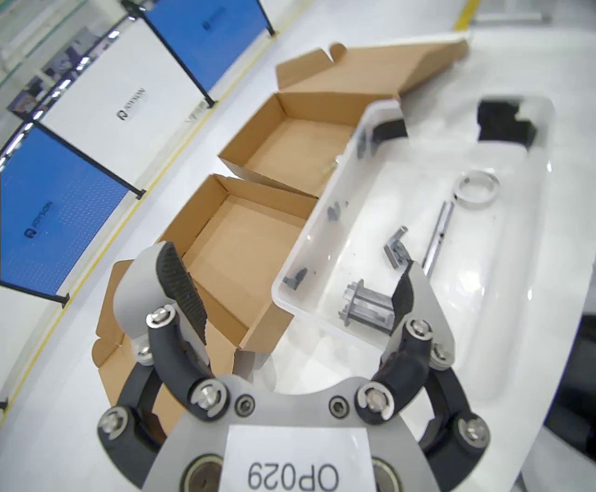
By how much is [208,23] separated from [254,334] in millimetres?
3593

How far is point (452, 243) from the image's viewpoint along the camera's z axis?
26.4 centimetres

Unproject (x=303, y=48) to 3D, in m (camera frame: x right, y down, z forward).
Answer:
(0.145, -2.173, 2.285)

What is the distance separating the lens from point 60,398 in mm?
1526

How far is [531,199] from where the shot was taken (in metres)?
0.244

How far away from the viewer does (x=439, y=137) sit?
337 millimetres

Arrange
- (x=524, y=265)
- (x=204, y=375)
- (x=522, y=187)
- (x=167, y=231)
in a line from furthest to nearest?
(x=167, y=231), (x=522, y=187), (x=524, y=265), (x=204, y=375)

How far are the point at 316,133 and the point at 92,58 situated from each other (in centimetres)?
279.9

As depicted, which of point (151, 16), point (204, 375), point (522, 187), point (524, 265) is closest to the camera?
point (204, 375)

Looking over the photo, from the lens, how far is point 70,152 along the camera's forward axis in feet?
6.355

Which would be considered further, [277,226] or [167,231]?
[167,231]

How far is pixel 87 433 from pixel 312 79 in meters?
2.195

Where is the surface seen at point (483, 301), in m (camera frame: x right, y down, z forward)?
(0.204, 0.053, 0.225)

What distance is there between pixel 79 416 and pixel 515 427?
7.314 feet

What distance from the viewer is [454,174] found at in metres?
0.300

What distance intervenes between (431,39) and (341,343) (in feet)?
2.123

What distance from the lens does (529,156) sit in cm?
26.3

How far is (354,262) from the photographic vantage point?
30.7cm

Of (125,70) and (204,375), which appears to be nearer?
(204,375)

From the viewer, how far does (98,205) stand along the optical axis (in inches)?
88.15

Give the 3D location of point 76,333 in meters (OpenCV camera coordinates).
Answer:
(-1.832, 0.701, 1.797)

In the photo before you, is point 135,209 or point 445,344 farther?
point 135,209

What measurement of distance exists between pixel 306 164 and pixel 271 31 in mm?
3774
